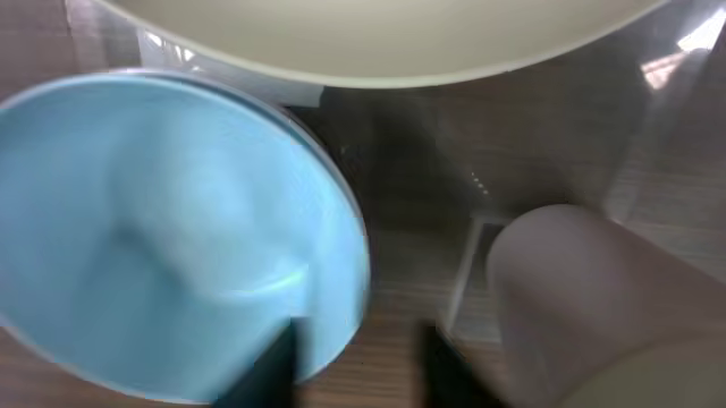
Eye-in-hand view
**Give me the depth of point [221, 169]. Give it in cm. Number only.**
15.1

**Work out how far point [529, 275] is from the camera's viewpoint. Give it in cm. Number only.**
13.4

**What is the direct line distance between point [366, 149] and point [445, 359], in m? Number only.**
0.111

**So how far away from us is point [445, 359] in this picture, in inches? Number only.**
2.7

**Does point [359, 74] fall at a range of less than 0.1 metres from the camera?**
Yes

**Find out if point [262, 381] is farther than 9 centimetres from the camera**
No

